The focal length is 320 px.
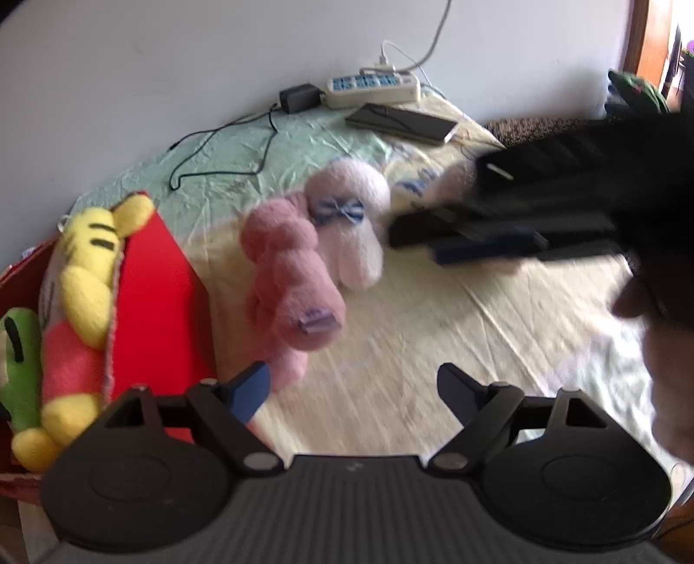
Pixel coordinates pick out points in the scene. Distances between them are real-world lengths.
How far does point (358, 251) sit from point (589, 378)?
0.712ft

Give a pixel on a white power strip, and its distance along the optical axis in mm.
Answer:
(373,89), 470 mm

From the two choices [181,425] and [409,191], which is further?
[409,191]

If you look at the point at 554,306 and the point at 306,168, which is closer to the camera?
the point at 554,306

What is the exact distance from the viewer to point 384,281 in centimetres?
27.8

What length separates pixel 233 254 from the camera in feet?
1.035

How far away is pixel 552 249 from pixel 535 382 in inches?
4.73

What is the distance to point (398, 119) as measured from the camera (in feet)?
1.428

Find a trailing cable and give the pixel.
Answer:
[217,169]

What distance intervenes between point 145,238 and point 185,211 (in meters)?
0.229

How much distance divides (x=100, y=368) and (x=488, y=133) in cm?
52.3

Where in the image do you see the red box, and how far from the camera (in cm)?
(161, 304), 17.8 cm

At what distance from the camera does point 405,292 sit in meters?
0.270

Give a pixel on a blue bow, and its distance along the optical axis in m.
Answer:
(351, 217), 0.260 m

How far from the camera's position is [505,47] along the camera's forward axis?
0.561m

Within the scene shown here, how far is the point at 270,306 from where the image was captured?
0.224 m

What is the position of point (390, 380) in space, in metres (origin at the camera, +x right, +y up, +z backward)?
(0.024, -0.066, -0.227)

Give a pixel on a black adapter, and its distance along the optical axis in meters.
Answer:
(297,98), 0.488 meters

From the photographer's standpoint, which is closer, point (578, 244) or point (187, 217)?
point (578, 244)

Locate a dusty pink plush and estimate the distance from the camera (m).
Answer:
[291,278], 0.196 m

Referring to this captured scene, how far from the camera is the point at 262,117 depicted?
0.514 metres

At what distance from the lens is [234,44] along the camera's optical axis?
0.414 metres

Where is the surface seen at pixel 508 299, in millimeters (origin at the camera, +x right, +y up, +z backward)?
(128, -9, -255)
